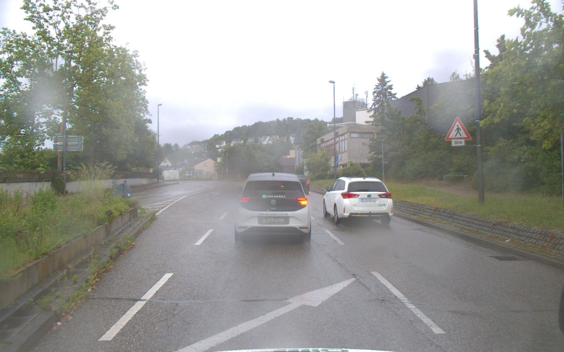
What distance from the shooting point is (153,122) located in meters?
55.5

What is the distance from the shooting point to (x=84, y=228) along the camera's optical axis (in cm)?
849

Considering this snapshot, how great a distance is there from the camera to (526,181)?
97.8 feet

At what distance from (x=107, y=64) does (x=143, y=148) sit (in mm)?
13499

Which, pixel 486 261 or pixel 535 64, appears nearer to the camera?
pixel 486 261

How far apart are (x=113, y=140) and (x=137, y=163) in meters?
17.9

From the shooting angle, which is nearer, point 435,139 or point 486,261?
point 486,261

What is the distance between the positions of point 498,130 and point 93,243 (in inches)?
1306

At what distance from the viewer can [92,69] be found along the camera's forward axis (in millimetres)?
37994

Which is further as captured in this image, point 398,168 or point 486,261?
point 398,168

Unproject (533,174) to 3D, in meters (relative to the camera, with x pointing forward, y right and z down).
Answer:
(29.41, 15.33, 0.07)

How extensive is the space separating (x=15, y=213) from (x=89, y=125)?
44.0 m

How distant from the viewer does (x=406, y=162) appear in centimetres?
4564

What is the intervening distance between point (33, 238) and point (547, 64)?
42.9 feet

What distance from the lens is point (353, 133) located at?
64.3m

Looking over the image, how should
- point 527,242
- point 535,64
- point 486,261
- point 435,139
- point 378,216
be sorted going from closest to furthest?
point 486,261 < point 527,242 < point 535,64 < point 378,216 < point 435,139

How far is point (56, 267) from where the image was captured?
6361mm

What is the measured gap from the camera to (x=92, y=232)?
822 centimetres

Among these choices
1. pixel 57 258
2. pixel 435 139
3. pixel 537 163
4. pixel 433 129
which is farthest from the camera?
pixel 433 129

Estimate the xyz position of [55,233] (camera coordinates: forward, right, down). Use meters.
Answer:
(7.26, -3.53, 0.88)

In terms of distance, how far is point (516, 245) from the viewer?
9.83m

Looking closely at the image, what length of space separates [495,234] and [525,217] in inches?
30.1

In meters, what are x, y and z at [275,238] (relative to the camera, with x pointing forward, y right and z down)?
(10.08, -0.22, 1.32)
